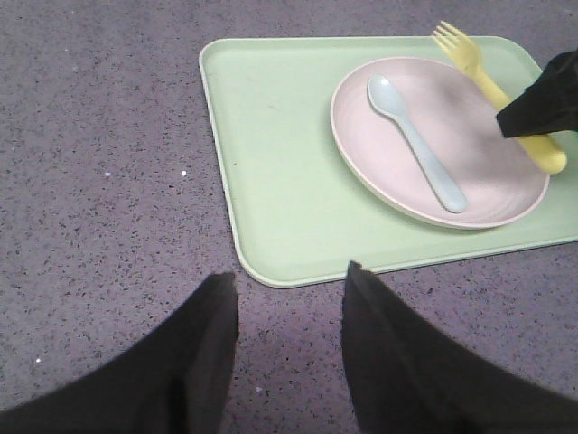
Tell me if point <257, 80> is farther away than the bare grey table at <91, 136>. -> Yes
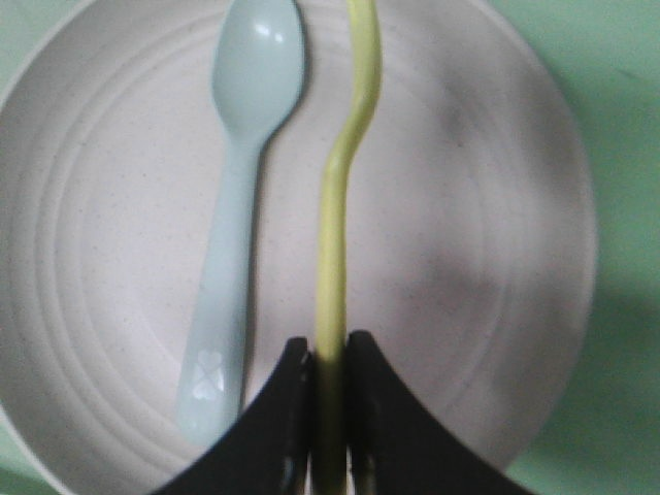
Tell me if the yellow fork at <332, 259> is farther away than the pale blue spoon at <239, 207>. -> No
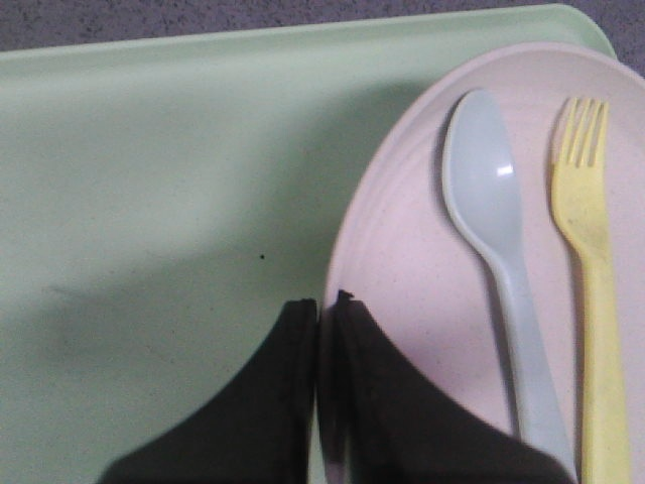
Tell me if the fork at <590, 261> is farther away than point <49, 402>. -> Yes
